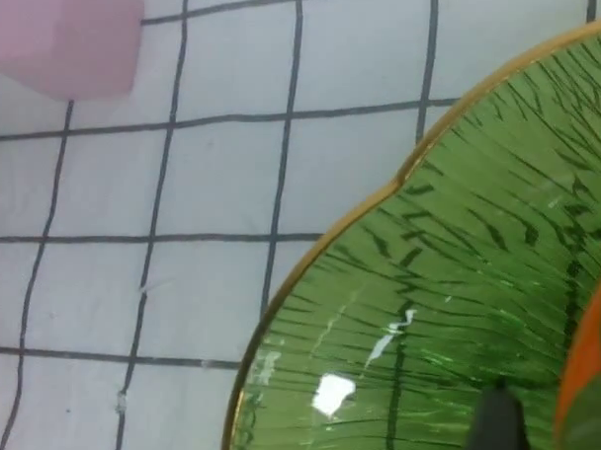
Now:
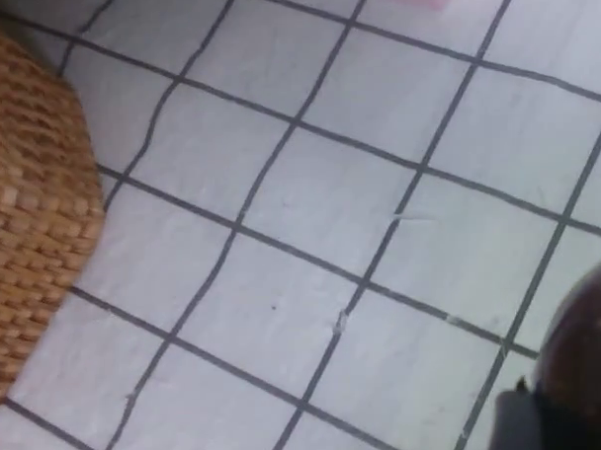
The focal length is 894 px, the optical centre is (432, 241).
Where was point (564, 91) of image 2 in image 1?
[244, 122]
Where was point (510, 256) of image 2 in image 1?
[238, 287]
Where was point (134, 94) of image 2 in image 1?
out of view
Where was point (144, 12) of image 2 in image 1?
out of view
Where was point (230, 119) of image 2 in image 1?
out of view
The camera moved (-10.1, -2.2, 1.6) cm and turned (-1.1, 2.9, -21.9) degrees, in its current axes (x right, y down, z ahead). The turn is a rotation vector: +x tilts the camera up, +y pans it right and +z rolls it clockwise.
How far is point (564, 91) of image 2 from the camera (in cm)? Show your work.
Same point in image 1: (244, 122)
Lens distortion: small
Corrected for the turn = (244, 122) rotated by (1.1, -2.9, 21.9) degrees = (259, 32)
Disparity in x = 259 - 564 = -305 px
Pixels from centre = 259 - 432 = -173 px
Depth = (focal length × move right - pixels from centre × move ahead) / disparity = (894 × (-10.1) - (-173) × 1.6) / (-305) = (-9029.4 - (-276.8)) / (-305) = -8752.6 / (-305) = 28.7 cm
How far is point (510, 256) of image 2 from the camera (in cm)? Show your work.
Same point in image 1: (238, 287)
Lens distortion: small
Corrected for the turn = (238, 287) rotated by (1.1, -2.9, 21.9) degrees = (191, 185)
Disparity in x = 191 - 510 = -319 px
Pixels from centre = 191 - 432 = -241 px
Depth = (focal length × move right - pixels from centre × move ahead) / disparity = (894 × (-10.1) - (-241) × 1.6) / (-319) = (-9029.4 - (-385.6)) / (-319) = -8643.8 / (-319) = 27.1 cm
